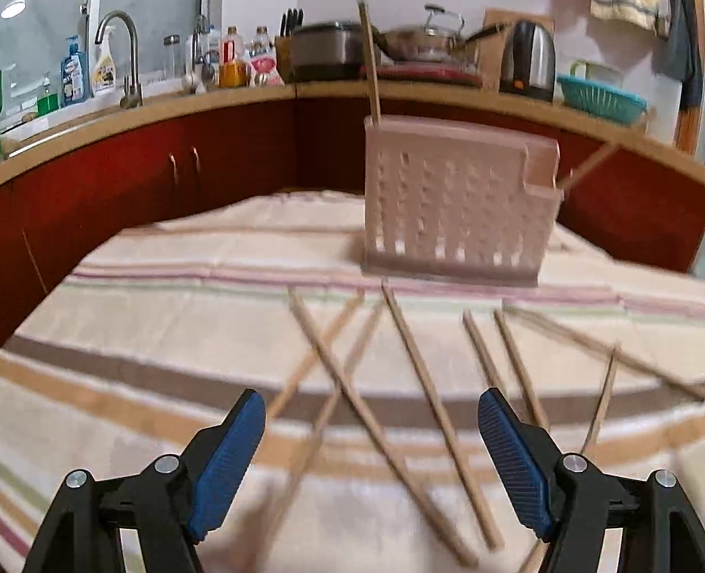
What is the depth value of point column 577, row 445?
=> 17.2 centimetres.
What's the camera's distance to point column 588, row 389?
=> Around 20.9 centimetres.
Which one is closer to the lens, point column 462, row 50 or point column 144, row 255, in this image?
=> Point column 144, row 255 is closest.
What's the distance from my viewpoint to point column 573, row 378?
=> Looks like 22.1 centimetres.
How far into the scene is point column 515, row 384, counting from the camera?
=> Somewhere near 22.0 centimetres.
Find the distance between point column 187, row 246 and the camera.
=> 40.2 centimetres.
